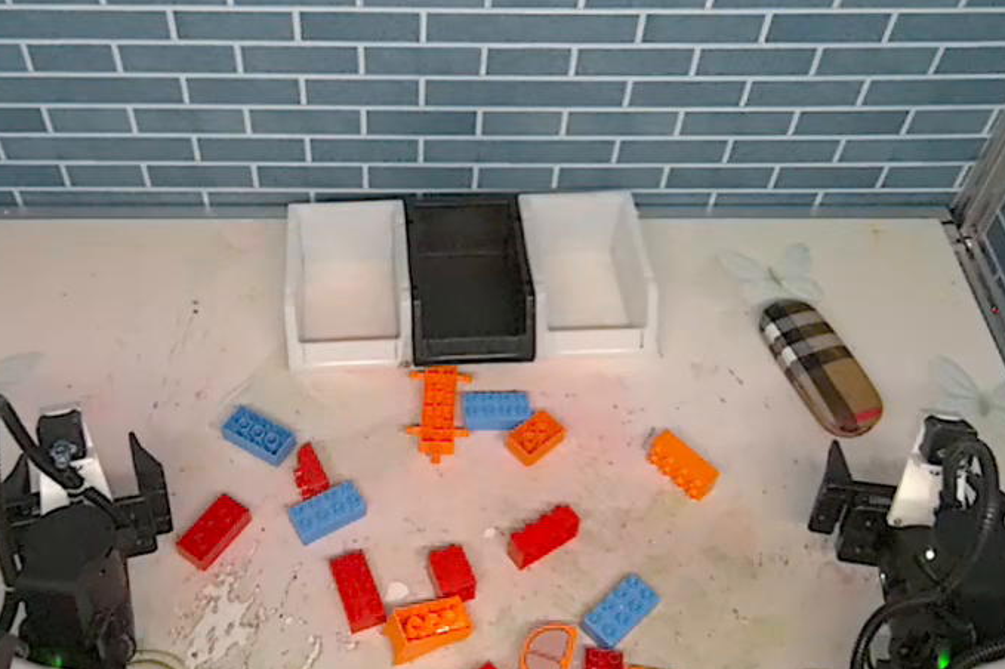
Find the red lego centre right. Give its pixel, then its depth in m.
(548, 535), 0.963 m
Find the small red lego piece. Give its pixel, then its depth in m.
(313, 478), 0.981 m
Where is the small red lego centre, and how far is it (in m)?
(449, 569), 0.934 m
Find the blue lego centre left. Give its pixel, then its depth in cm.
(320, 514), 97.4 cm
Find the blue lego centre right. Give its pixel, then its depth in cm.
(632, 598), 92.8 cm
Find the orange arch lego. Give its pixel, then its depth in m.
(549, 647), 0.885 m
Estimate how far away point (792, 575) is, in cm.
96.0
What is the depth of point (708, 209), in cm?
128.2
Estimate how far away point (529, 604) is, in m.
0.941
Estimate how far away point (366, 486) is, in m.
1.009
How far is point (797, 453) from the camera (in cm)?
104.2
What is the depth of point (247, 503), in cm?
99.6
